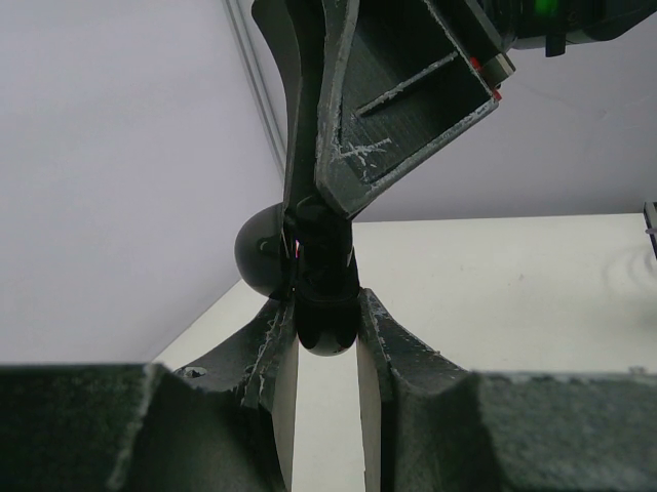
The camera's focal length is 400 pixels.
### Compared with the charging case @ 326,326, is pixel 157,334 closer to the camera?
No.

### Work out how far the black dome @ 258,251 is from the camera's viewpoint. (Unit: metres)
Approximately 0.121 m.

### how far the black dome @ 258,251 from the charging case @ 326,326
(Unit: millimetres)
I get 31 mm.

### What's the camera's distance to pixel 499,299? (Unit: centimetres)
It's about 56.9 cm away.

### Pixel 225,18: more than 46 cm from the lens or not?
Yes.

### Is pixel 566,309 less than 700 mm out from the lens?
Yes.

